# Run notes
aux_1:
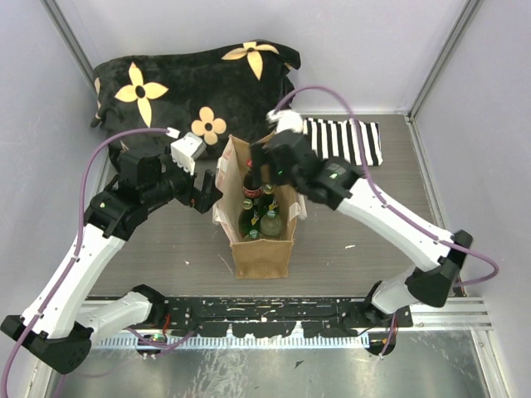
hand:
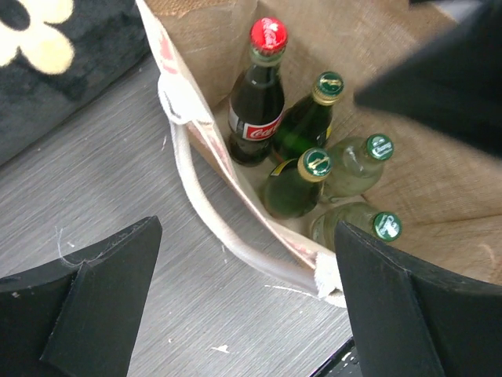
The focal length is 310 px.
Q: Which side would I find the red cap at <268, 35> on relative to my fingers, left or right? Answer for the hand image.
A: right
